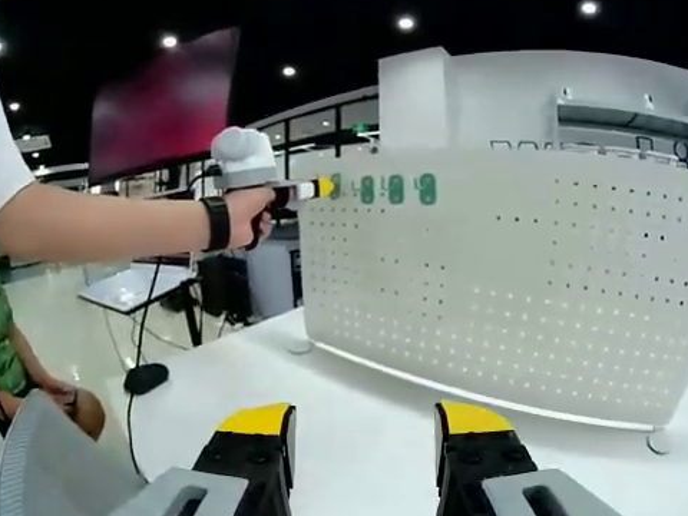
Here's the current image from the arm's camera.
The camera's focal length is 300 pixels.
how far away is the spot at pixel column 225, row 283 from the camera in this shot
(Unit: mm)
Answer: about 2561mm
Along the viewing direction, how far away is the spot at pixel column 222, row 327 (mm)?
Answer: about 2471mm
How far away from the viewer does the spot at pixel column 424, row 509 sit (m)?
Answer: about 0.227m
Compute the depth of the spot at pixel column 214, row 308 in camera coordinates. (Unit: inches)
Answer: about 105.6in
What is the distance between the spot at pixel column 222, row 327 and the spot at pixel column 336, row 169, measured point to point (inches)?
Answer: about 92.6in
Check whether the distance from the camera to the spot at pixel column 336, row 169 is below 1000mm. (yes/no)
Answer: yes
